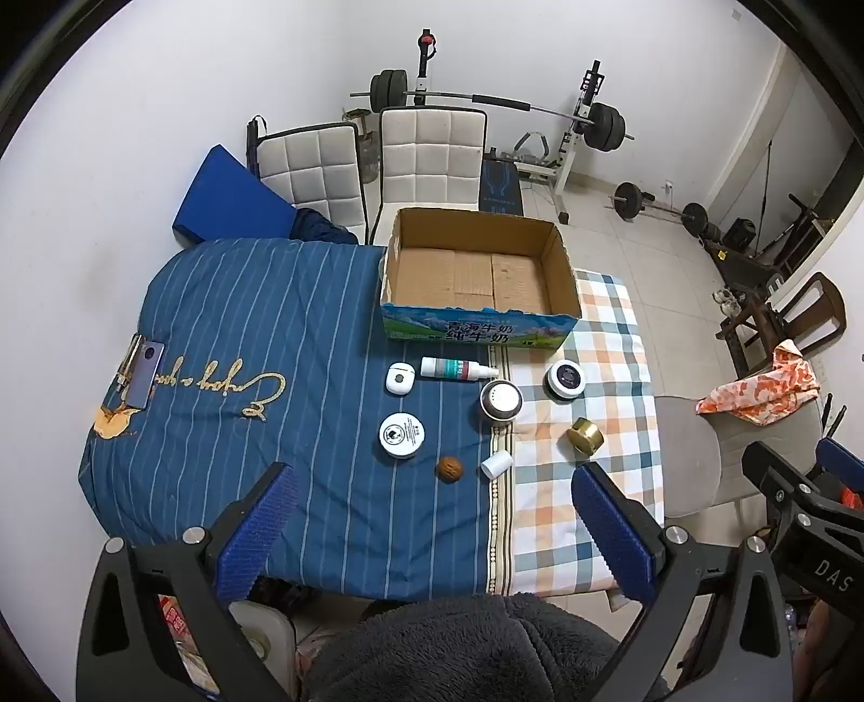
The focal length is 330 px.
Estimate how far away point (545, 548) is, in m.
0.436
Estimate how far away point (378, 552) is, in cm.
42.5
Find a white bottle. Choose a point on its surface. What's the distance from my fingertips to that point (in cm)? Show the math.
Where the fingertips would meet: at (434, 453), depth ≈ 13.1 cm
White bottle: at (451, 369), depth ≈ 54.3 cm
Ahead = object depth − fingertip depth = 54.3 − 13.1 = 41.2 cm
Right of the fingertips ≈ 2.8 cm
Down from the fingertips ≈ -3.1 cm
Total distance = √(ahead² + right² + down²) = √(41.2² + 2.8² + (-3.1)²) = 41.4 cm
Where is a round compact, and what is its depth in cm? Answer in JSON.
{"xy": [565, 378], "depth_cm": 54.8}
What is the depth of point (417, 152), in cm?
103.9
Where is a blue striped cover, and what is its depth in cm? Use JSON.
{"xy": [373, 527], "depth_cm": 44.1}
